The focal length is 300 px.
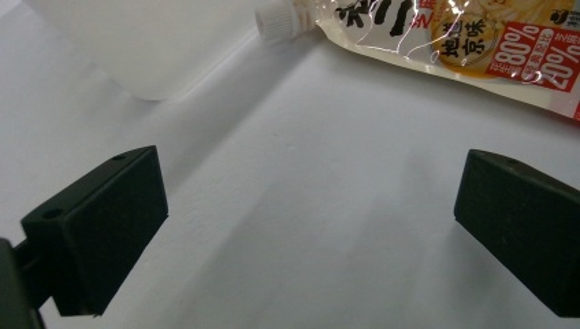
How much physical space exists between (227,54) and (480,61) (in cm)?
12.5

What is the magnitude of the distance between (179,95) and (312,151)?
0.272 feet

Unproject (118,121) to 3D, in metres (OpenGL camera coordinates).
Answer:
(-0.096, 0.024, -0.165)

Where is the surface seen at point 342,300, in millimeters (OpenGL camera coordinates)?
(19, -49, -106)

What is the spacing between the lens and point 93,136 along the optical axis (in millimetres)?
164

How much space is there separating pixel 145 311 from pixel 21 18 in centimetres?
25.8

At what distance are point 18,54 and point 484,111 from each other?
297 millimetres

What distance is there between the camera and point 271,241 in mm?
120

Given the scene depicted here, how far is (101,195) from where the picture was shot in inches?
2.51

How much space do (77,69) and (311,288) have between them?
0.200 m

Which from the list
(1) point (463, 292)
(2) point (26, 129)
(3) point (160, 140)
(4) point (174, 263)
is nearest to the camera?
(1) point (463, 292)

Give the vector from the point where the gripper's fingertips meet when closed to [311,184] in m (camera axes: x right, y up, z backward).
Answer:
(-0.001, -0.007, -0.017)

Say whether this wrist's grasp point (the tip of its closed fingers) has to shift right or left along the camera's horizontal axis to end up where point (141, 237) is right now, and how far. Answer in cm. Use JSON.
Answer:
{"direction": "left", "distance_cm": 4.9}

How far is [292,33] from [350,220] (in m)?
0.099

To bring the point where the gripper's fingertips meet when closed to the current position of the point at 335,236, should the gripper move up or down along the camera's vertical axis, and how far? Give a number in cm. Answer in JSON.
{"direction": "down", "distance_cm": 2.6}

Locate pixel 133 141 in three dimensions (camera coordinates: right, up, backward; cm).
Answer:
(-8.3, 1.2, -15.6)

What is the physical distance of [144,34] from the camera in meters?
0.126

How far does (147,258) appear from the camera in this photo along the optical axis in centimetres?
12.7

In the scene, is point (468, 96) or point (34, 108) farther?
point (34, 108)

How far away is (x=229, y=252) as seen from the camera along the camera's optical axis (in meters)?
0.122

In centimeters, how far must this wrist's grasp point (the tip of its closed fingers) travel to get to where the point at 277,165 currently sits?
2.8

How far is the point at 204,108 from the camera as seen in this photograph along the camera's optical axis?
0.157 metres

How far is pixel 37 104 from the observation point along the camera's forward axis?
0.184 metres

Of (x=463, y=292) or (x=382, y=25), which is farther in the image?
(x=382, y=25)

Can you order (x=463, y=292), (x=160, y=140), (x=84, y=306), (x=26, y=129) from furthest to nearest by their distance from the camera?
(x=26, y=129)
(x=160, y=140)
(x=463, y=292)
(x=84, y=306)

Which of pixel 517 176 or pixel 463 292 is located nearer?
pixel 517 176

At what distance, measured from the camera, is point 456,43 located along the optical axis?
129 millimetres
